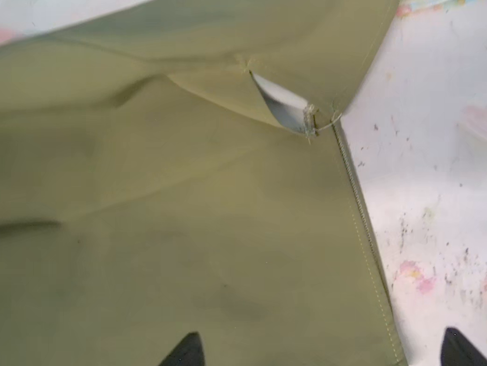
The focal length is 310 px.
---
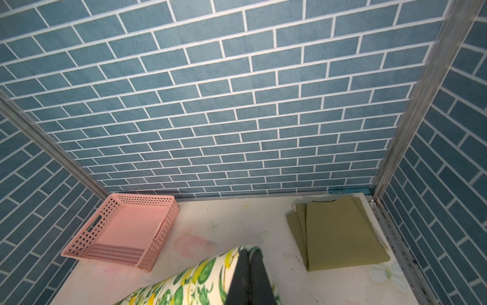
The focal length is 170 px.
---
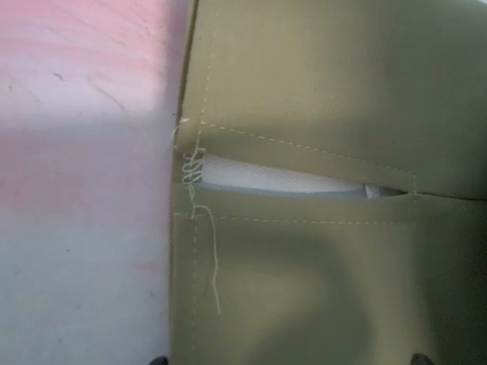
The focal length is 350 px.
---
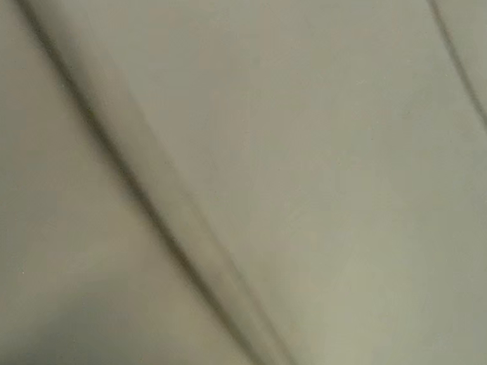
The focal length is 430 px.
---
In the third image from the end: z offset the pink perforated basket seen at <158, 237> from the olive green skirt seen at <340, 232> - 9.1 centimetres
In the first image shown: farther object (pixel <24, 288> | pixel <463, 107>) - pixel <24, 288>
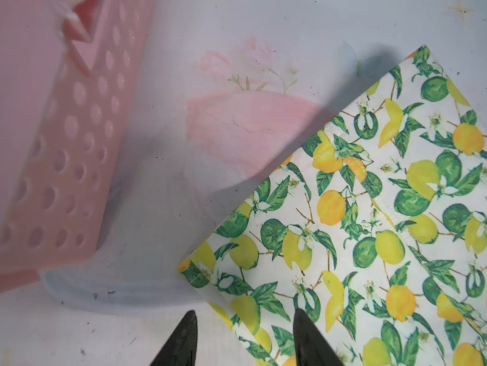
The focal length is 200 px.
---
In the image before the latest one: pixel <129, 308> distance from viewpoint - 9.6 centimetres
